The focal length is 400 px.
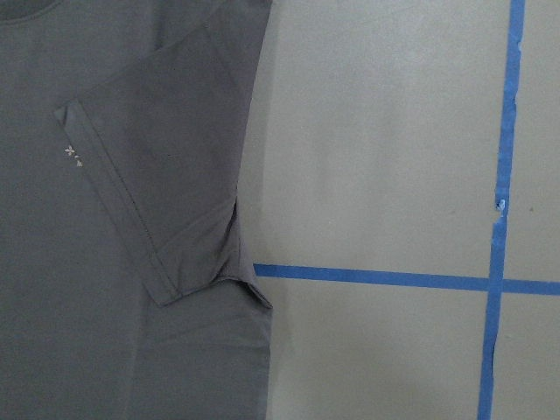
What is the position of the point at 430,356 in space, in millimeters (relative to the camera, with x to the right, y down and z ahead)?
(112, 111, 304)

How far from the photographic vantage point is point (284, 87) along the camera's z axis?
0.305 m

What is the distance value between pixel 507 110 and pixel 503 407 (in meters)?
0.219

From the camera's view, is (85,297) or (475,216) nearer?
(475,216)

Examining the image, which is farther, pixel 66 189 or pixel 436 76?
pixel 66 189

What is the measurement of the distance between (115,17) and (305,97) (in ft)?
0.527

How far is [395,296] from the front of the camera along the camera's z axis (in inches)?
11.97

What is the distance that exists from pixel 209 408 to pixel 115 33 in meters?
0.302

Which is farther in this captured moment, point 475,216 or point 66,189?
point 66,189

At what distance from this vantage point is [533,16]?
0.287 meters

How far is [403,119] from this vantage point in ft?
0.978

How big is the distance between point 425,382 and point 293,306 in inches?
4.50

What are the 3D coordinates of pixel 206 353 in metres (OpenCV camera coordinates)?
(-0.058, 0.113, 0.317)

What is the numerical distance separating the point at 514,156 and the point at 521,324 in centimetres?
12.3

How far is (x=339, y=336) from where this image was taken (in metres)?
0.309

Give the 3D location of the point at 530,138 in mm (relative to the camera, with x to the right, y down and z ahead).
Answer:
(180, -50, 291)

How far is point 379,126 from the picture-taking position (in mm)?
300

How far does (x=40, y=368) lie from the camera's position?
1.078 feet

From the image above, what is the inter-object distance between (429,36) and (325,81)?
0.081 m

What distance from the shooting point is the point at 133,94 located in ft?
1.030

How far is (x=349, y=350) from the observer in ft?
1.013
